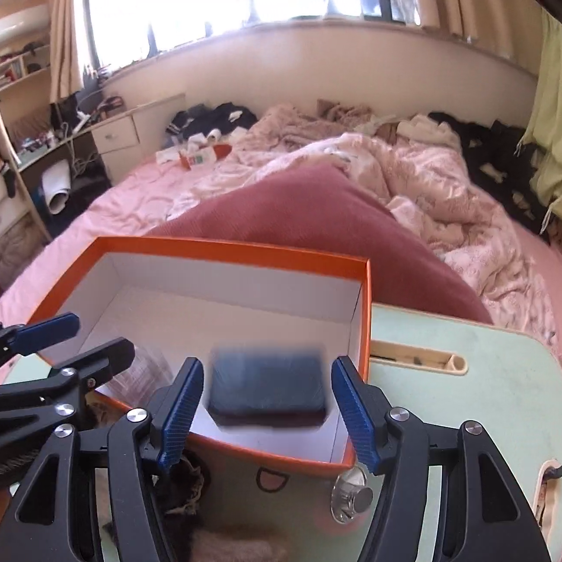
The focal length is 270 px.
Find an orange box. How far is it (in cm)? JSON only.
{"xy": [224, 251], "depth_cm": 20.2}
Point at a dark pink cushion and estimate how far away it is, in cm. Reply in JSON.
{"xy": [310, 208], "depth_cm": 27.2}
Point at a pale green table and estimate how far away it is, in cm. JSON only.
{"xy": [461, 381], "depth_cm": 16.8}
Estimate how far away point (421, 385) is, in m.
0.17
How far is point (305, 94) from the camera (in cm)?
95.5
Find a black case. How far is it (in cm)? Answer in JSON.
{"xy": [267, 388], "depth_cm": 10.2}
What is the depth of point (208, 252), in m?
0.21
